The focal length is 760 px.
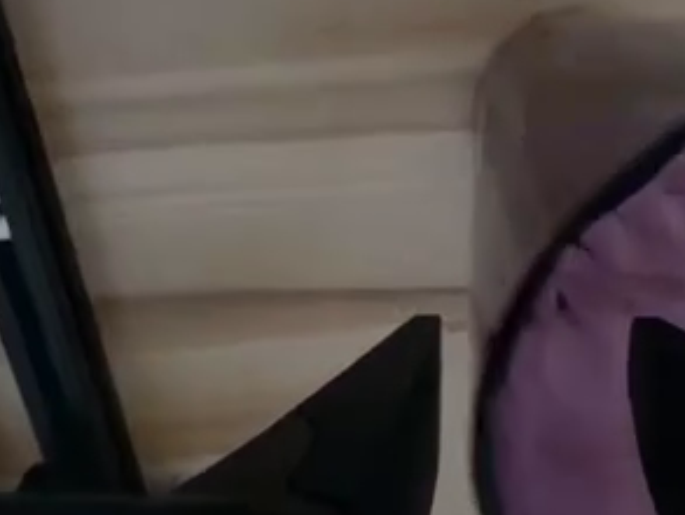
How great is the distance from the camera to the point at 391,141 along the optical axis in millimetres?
243

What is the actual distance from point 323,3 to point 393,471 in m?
0.181

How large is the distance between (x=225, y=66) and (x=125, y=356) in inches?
4.37

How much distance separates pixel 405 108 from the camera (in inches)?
9.37

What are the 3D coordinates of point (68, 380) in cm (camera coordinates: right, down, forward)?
(-8.9, 4.0, 27.2)

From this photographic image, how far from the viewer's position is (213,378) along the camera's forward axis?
0.933 feet

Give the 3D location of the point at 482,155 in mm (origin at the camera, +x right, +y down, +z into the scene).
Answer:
(44, -32, 231)

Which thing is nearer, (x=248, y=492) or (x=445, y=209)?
(x=248, y=492)

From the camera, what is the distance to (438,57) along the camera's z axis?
230 mm

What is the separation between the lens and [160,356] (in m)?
0.283

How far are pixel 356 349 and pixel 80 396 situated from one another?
94 mm

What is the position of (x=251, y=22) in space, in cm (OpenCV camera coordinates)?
(-2.6, -7.1, 23.2)

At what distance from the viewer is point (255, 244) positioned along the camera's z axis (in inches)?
10.30

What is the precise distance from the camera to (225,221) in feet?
0.849

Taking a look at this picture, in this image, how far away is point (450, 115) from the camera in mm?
238

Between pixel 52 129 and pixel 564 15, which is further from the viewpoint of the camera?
pixel 52 129

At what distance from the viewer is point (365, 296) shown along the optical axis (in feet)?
0.874

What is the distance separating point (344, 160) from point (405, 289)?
5.0cm

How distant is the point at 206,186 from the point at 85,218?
41 millimetres

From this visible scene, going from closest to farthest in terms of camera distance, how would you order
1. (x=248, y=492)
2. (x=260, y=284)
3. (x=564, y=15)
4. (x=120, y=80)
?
(x=248, y=492) → (x=564, y=15) → (x=120, y=80) → (x=260, y=284)

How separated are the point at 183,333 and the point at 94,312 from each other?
0.030 meters

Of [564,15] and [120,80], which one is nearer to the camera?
[564,15]

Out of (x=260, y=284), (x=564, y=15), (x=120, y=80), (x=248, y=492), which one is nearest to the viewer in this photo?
(x=248, y=492)
